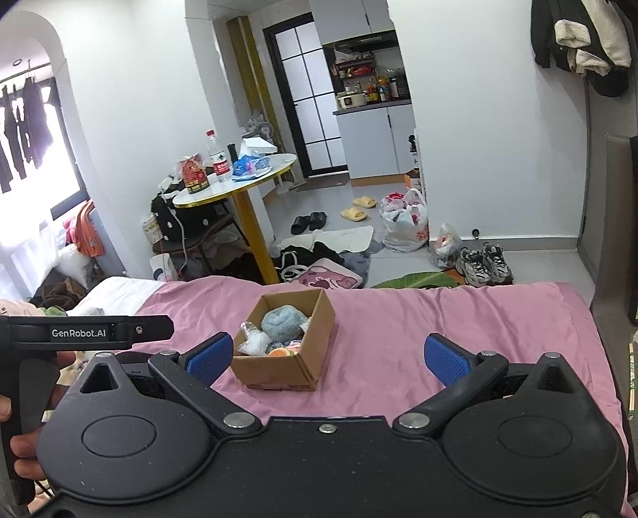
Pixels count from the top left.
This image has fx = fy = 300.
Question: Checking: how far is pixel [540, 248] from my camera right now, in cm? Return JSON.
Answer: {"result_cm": 134.6}

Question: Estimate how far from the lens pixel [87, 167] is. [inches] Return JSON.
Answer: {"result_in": 50.0}

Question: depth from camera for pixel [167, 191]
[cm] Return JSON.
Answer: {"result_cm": 143.1}

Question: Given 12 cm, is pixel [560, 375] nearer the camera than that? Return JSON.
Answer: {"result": true}

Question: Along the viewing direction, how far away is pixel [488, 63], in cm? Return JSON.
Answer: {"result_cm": 97.7}

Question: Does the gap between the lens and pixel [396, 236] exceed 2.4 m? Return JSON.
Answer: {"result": false}

